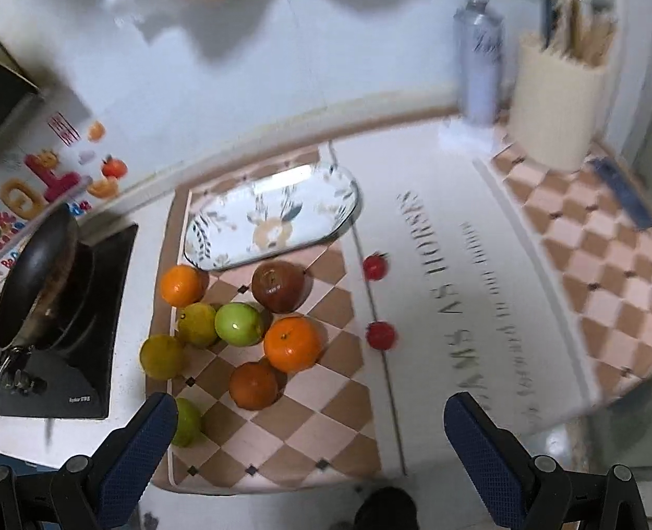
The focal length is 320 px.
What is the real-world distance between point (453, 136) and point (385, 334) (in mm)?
371

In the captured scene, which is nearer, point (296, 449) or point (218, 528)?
point (296, 449)

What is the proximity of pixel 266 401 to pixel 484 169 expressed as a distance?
1.505ft

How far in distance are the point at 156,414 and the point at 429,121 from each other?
61.7cm

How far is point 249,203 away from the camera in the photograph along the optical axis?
519 mm

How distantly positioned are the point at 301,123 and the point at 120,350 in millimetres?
517

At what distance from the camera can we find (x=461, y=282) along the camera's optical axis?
14.58 inches

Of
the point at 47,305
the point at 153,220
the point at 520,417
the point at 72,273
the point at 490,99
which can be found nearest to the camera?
the point at 520,417

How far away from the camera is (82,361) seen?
44.5 centimetres

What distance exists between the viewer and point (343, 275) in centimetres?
41.4

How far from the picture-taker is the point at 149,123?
19.76 inches

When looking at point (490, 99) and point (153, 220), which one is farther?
point (153, 220)

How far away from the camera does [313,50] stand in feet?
1.500

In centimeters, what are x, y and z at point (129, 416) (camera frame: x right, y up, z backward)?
(-29.3, -21.8, -37.4)

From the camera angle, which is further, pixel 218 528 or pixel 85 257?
pixel 218 528

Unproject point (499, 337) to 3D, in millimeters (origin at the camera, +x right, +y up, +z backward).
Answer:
(199, -77, -323)

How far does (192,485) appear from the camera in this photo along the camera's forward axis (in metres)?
0.305

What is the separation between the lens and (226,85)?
48.3cm

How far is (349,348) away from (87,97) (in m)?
0.614

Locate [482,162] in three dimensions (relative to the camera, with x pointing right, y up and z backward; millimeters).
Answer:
(255, 173, -467)

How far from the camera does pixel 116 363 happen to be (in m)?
0.429

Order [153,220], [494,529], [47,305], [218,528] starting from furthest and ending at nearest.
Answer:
[218,528] → [494,529] → [153,220] → [47,305]

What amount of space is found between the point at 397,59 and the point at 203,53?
12.99 inches
